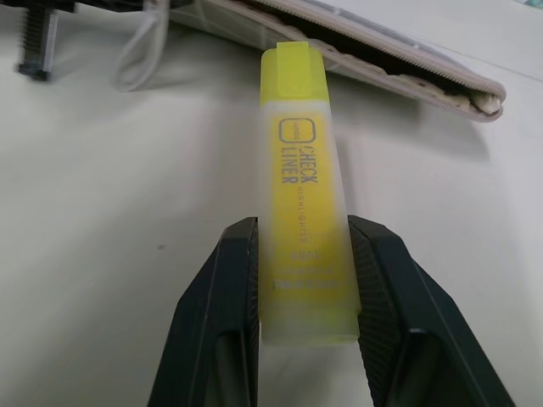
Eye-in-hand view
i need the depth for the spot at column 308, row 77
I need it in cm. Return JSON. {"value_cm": 12.4}
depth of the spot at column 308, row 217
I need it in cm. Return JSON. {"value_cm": 9.0}
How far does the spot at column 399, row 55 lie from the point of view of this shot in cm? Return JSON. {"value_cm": 15.5}
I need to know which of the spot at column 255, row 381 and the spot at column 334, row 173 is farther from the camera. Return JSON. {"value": "spot at column 334, row 173"}
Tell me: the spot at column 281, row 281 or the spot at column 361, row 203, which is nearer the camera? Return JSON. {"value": "spot at column 281, row 281"}
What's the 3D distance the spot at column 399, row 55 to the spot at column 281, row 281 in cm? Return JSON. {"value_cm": 12.9}
